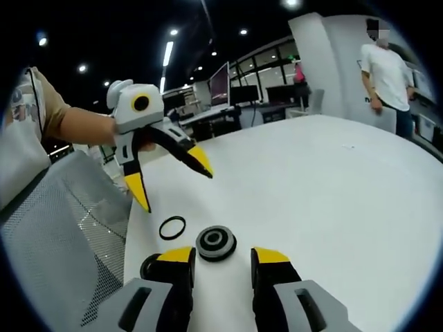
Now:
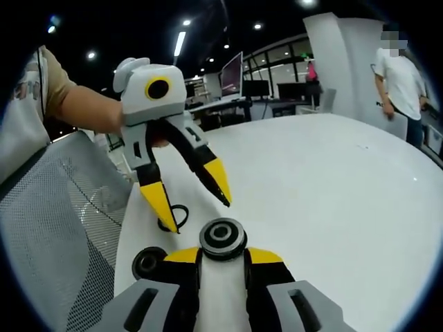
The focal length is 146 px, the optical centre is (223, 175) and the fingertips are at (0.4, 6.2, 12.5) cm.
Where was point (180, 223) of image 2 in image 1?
[178, 233]
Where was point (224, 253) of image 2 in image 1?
[216, 255]
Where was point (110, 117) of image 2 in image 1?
[104, 130]
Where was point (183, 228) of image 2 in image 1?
[181, 236]
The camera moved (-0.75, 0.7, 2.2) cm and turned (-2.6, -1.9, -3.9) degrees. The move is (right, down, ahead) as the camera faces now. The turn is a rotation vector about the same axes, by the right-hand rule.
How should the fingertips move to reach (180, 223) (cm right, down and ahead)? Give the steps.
In image 1: (178, 233)
Lens distortion: small
With the camera's turn undone = (178, 233) rotated by (2.6, 1.9, 3.9) degrees = (180, 222)
Shift in y = 222 − 223 = -1 px, too small to triangulate
Depth by eye ≈ 16.4 cm
Right of the camera ≈ -5.1 cm
Down from the camera ≈ 5.8 cm
From the fingertips = (right, down, depth) − fingertips = (-5.1, 5.8, 16.4) − (0.4, 6.2, 12.5) = (-5.5, -0.4, 3.9) cm
Would the fingertips close on that exact spot? no
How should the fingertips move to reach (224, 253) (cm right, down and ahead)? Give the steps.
In image 1: (216, 255)
Lens distortion: too large to triangulate
Depth by eye ≈ 10.9 cm
Right of the camera ≈ 0.1 cm
Down from the camera ≈ 6.4 cm
From the fingertips = (right, down, depth) − fingertips = (0.1, 6.4, 10.9) − (0.4, 6.2, 12.5) = (-0.3, 0.2, -1.6) cm
Would the fingertips close on that exact spot? yes
